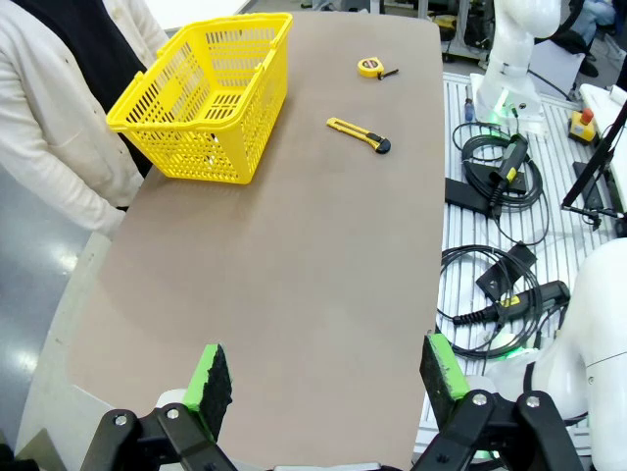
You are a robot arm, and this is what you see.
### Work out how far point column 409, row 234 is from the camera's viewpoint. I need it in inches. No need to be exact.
About 22in

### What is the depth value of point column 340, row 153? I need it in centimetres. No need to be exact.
About 66cm

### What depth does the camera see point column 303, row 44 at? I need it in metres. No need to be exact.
About 0.88m

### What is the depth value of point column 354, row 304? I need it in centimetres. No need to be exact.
About 52cm

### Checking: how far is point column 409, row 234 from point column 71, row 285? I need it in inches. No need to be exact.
About 71in

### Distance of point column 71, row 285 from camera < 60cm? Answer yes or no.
No

